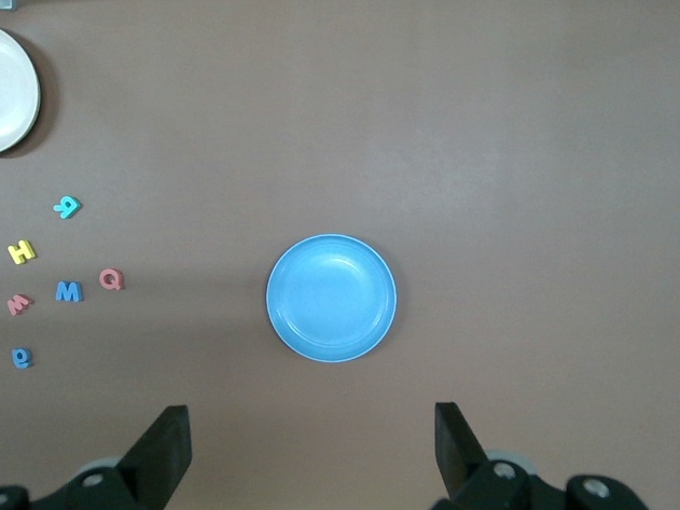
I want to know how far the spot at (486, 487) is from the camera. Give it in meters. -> 0.098 meters
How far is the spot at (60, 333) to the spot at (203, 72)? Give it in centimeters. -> 48.5 centimeters
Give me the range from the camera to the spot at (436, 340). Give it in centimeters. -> 65.5 centimeters
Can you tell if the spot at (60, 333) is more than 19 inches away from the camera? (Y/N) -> Y
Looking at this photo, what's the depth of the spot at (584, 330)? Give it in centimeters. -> 64.2 centimeters
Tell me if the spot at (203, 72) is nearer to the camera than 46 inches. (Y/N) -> Y
